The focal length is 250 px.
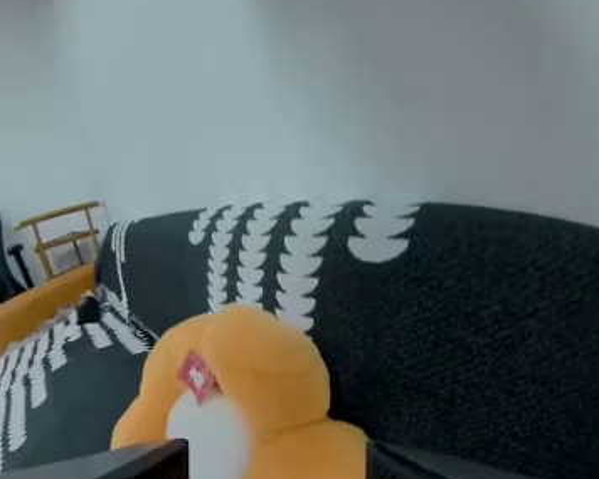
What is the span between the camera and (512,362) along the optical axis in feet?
0.383

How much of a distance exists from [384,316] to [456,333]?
50 millimetres

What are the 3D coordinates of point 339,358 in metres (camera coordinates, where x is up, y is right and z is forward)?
(-0.095, 0.034, 0.190)

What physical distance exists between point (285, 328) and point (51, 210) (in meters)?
1.837

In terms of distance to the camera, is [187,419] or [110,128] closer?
[187,419]

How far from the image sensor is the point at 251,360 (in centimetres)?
17.9

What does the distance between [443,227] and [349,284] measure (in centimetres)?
7.8

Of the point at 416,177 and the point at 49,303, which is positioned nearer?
the point at 416,177

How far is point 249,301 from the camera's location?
267 millimetres

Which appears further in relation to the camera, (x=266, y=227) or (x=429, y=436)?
(x=266, y=227)

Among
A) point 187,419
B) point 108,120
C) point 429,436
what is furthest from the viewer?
point 108,120

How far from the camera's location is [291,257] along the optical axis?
0.763ft

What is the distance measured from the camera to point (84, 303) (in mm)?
682

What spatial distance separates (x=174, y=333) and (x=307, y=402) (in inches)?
7.48

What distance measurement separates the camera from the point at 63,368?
40.3cm

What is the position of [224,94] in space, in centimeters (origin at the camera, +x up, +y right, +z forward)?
(19.9, -9.5, 33.6)

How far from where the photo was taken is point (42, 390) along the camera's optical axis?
0.329 m

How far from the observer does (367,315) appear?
0.591ft

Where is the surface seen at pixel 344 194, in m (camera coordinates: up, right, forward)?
(0.046, 0.044, 0.261)

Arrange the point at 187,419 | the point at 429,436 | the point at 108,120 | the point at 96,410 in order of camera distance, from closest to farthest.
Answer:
the point at 429,436 < the point at 187,419 < the point at 96,410 < the point at 108,120

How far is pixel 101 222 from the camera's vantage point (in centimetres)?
98.5

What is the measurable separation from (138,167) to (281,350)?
620 mm

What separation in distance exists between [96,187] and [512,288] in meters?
1.308
